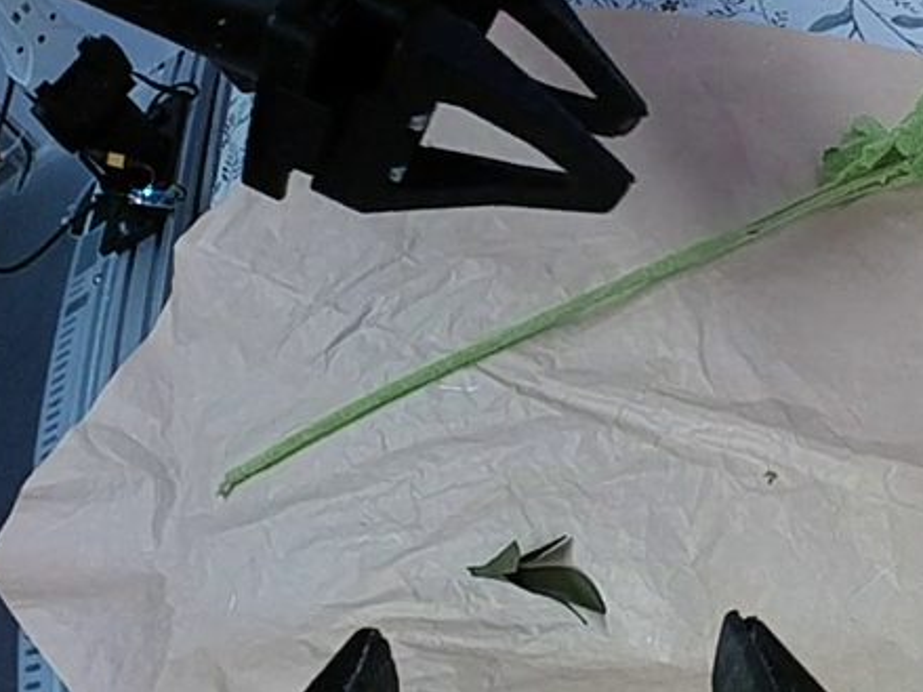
Prompt: Relative position in the image: is the paper at (888, 434) right or left of the stem at (636, 285)?
Response: right

Prompt: If the paper at (888, 434) were slid to the stem at (636, 285), which way would it move in the image, down or up?
Response: up

